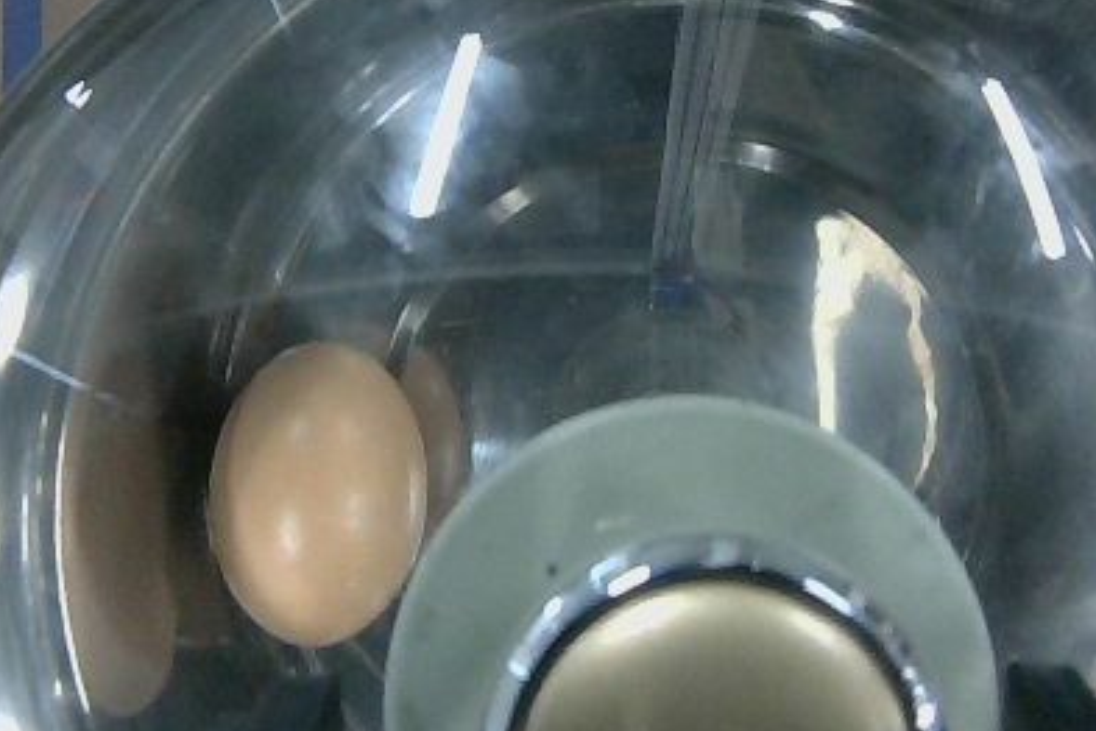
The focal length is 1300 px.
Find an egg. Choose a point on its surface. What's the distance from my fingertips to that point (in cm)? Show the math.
Where the fingertips would meet: at (664, 715), depth ≈ 16.0 cm
Egg: at (319, 470), depth ≈ 24.5 cm
Forward = object depth - fingertip depth = 24.5 - 16.0 = 8.5 cm
Right of the fingertips ≈ -5.9 cm
Down from the fingertips ≈ -1.6 cm
Straight-line distance = √(forward² + right² + down²) = √(8.5² + (-5.9)² + (-1.6)²) = 10.5 cm
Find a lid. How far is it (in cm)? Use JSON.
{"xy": [821, 79], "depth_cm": 25.8}
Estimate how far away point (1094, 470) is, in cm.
26.0
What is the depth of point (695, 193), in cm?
27.8
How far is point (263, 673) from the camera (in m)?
0.247
